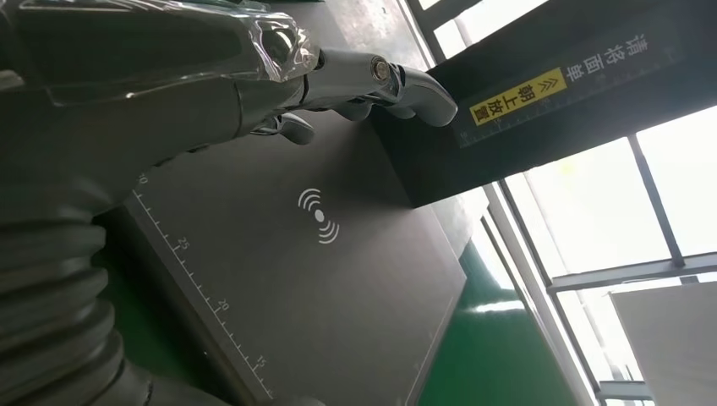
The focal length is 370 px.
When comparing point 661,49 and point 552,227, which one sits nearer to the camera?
point 661,49

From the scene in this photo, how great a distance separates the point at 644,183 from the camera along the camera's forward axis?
230.6cm

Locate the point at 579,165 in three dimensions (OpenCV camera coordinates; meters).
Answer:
(1.528, -0.281, 2.506)

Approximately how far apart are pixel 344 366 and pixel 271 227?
0.131 meters

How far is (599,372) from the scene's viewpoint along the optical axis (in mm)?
3097

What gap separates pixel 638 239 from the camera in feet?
8.166

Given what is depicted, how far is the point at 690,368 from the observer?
2261 mm

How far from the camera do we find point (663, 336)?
90.24 inches

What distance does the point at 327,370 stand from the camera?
287 millimetres

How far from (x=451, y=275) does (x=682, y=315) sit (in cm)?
256.2

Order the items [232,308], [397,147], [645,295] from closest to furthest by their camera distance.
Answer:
[232,308] → [397,147] → [645,295]

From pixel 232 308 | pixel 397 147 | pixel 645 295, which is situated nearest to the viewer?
pixel 232 308

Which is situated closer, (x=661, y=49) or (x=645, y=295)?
(x=661, y=49)

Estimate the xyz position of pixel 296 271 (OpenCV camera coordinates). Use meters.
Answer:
(-0.049, 0.052, 0.292)

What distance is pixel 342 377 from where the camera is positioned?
0.297m

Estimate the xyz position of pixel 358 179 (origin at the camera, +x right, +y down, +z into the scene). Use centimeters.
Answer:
(0.0, -2.8, 39.6)

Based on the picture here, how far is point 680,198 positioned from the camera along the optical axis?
88.39 inches

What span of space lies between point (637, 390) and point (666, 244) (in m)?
1.426

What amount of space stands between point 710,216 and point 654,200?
0.299 metres

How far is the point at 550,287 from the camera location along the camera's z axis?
2.933 meters

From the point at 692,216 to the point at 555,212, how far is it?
2.520 ft

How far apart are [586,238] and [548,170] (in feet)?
1.906
